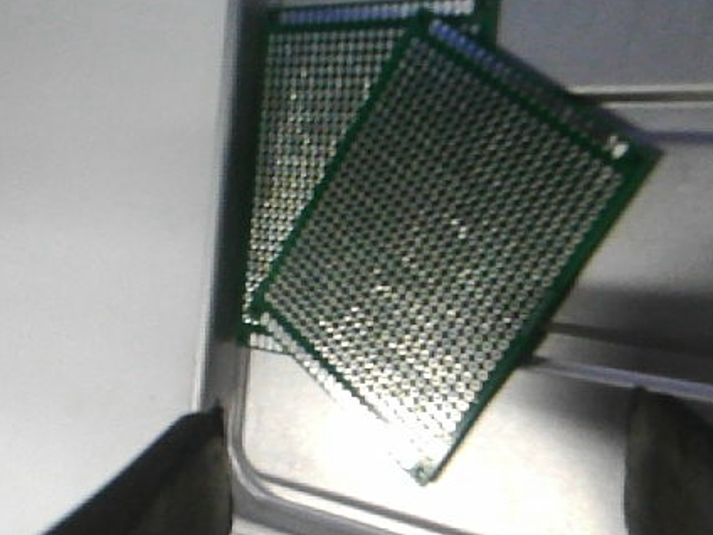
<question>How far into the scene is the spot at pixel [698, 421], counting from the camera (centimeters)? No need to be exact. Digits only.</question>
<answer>10</answer>
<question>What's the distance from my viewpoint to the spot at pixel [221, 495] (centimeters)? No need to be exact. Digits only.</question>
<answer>11</answer>
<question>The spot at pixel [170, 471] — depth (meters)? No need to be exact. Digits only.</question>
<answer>0.10</answer>
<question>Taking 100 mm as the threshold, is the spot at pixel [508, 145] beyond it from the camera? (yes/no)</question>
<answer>yes</answer>
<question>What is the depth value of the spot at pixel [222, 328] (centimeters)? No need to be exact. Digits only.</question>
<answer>20</answer>
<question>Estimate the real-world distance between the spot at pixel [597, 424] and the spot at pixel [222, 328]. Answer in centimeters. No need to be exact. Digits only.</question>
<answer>9</answer>
